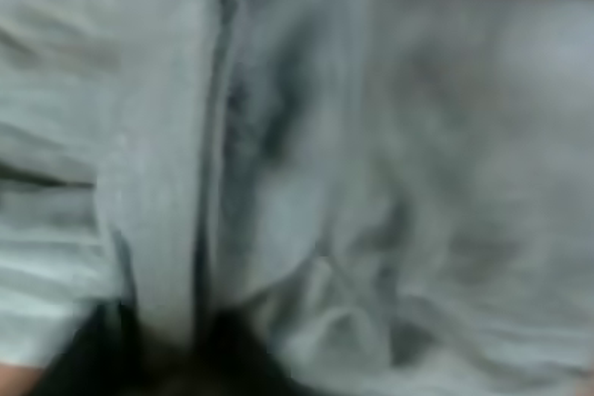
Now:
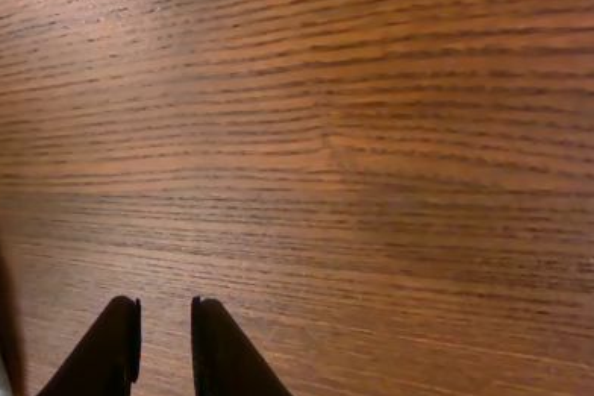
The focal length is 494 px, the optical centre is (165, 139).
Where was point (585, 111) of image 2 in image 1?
out of view
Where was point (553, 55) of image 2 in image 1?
out of view
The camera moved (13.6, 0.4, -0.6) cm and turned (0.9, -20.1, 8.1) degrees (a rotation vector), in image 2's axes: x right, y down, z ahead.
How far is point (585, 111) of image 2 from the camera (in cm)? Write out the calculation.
Match in image 1: out of view, so can't triangulate
Depth by eye ≈ 9.3 cm
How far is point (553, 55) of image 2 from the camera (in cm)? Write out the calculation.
Match in image 1: out of view, so can't triangulate
Depth by eye ≈ 9.2 cm
